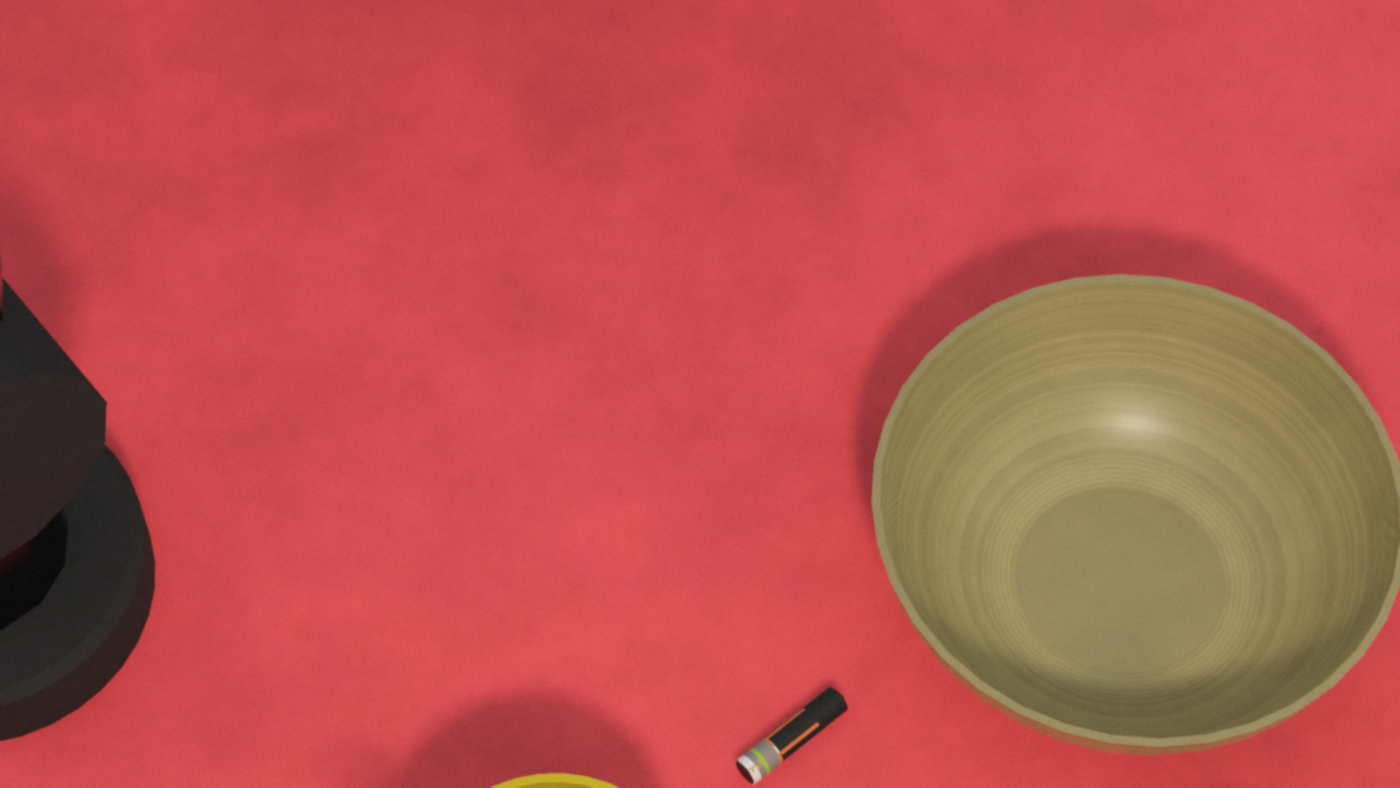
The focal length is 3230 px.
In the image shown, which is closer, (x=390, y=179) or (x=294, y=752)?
(x=294, y=752)

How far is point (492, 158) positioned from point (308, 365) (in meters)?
0.115

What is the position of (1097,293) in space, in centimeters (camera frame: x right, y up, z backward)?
(14.3, 3.6, -116.3)

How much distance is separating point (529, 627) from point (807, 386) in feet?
0.468

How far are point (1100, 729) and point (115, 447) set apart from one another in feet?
1.236

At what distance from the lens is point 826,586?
1169 millimetres

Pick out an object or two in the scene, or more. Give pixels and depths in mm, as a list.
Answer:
- battery (791, 735): 1128 mm

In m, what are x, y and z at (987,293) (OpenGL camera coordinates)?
(0.110, 0.038, -1.232)

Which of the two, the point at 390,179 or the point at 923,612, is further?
the point at 390,179

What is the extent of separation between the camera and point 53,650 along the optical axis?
3.665 feet

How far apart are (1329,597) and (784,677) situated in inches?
7.65

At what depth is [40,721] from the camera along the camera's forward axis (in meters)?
1.131

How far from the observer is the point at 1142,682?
1.144 metres

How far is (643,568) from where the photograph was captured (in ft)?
3.846

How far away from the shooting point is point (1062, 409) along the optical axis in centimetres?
118.5

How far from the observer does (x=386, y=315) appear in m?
1.227

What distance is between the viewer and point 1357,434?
114.0 cm

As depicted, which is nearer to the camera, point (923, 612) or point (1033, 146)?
point (923, 612)
